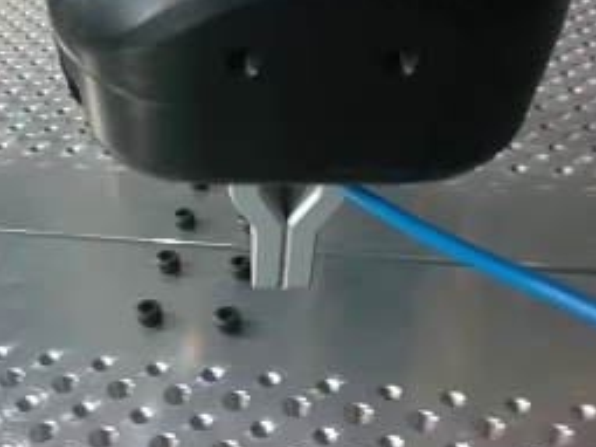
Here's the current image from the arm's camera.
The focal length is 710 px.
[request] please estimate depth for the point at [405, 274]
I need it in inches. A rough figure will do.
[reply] Approx. 11 inches
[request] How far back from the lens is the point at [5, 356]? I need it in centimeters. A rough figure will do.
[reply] Approx. 25 centimeters
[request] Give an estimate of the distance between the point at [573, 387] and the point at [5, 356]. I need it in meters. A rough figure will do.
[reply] Approx. 0.20 meters
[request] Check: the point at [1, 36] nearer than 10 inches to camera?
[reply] No
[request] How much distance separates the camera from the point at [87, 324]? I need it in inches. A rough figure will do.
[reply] Approx. 10 inches
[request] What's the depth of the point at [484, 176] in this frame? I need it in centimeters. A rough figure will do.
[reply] Approx. 34 centimeters
